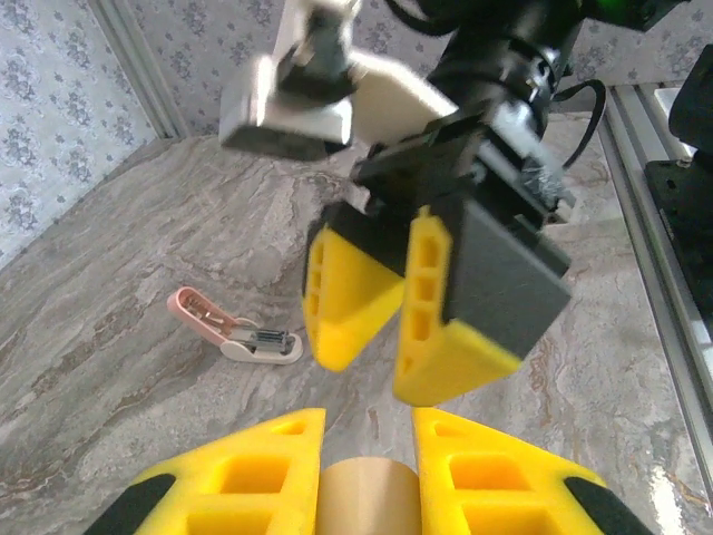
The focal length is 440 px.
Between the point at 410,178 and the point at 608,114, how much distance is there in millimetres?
517

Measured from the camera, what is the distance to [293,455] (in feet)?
0.229

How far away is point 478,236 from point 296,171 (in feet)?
1.621

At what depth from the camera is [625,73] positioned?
23.40 inches

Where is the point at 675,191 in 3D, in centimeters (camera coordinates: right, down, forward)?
(30.2, -7.4, 41.7)

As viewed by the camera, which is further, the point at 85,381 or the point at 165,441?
the point at 85,381

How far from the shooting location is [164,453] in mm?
320

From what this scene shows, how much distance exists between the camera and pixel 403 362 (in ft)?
0.476

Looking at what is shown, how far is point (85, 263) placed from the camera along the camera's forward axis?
0.521 m

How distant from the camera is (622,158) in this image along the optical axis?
485mm

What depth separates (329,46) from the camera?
0.138 meters

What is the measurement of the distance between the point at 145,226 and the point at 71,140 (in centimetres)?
22.4

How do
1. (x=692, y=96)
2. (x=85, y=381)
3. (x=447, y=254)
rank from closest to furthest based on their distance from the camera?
(x=447, y=254) → (x=692, y=96) → (x=85, y=381)

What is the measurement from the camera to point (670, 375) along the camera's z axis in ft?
0.967

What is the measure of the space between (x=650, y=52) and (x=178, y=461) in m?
0.722

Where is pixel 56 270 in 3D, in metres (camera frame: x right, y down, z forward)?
(-0.369, 0.002, 0.522)

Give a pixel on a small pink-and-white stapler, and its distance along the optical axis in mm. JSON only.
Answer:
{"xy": [234, 332], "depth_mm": 367}

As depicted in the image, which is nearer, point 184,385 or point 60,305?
point 184,385
